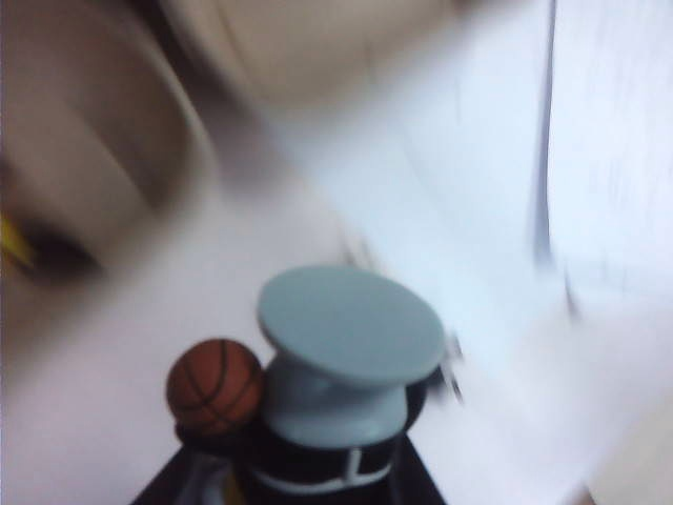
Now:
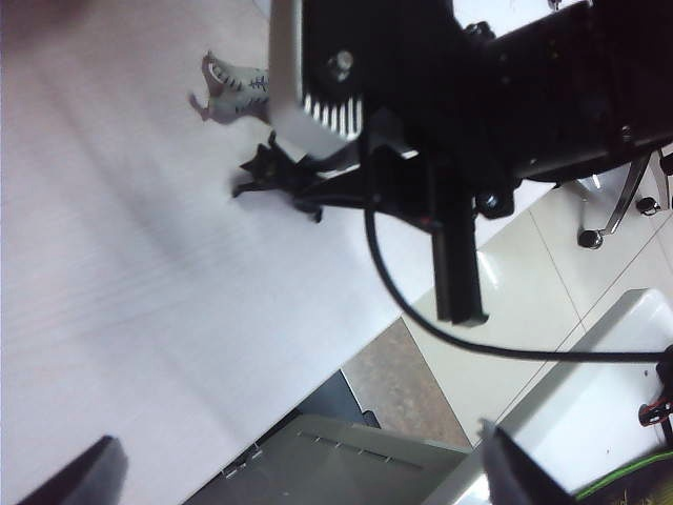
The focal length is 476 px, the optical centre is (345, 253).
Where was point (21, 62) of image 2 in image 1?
[74, 334]
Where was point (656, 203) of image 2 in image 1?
out of view
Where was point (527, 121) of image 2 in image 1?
moved
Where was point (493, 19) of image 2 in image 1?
[631, 130]
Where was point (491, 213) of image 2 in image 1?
moved
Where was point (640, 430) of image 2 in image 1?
out of view
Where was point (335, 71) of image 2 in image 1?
moved
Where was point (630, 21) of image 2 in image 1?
moved
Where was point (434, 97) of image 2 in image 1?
moved
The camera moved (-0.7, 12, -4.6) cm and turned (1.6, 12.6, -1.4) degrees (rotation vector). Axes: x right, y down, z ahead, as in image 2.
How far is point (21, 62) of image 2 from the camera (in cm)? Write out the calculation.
Same point in image 1: (74, 334)
Lens distortion: small
With the camera's turn undone = (74, 334) rotated by (-1.6, -12.6, 1.4) degrees = (-92, 354)
Parallax in y = 354 - 62 = 292 px
Pixels from centre = 354 - 253 = 101 px
Depth = (focal length * move down - pixels from centre * move ahead) / parallax = (476 * 12 - 101 * (-4.6)) / 292 = (5712 - (-464.6)) / 292 = 6176.6 / 292 = 21.2 cm
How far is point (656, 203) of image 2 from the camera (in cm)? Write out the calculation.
Same point in image 1: out of view, so can't triangulate
Estimated depth ≈ 192.4 cm
